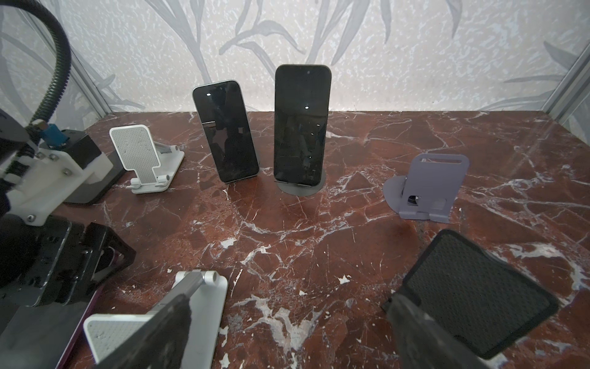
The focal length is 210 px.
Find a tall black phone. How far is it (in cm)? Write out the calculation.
Position in the image: (301, 124)
Opposite edges: (274, 125), (326, 126)
Size in pixels = sqrt((326 - 274)^2 + (126 - 125)^2) = 52 px
Actual size ≈ 7.1 cm
Depth = focal length * actual size / size in pixels = 210 * 7.1 / 52 = 28.7 cm
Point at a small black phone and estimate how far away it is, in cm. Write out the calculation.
Position in the image: (225, 131)
Opposite edges: (205, 137), (248, 125)
Size in pixels = sqrt((248 - 205)^2 + (137 - 125)^2) = 45 px
Actual size ≈ 6.9 cm
Depth = focal length * actual size / size in pixels = 210 * 6.9 / 45 = 32.2 cm
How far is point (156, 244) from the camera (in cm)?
29.5
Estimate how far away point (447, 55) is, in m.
0.436
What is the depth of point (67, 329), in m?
0.222
